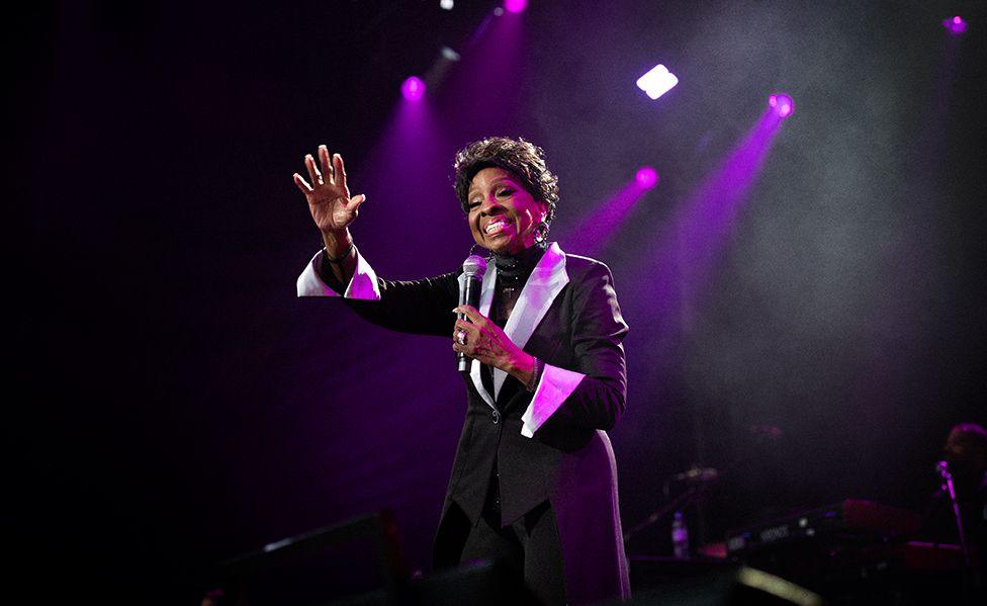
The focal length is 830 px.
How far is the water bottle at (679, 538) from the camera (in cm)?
624.6
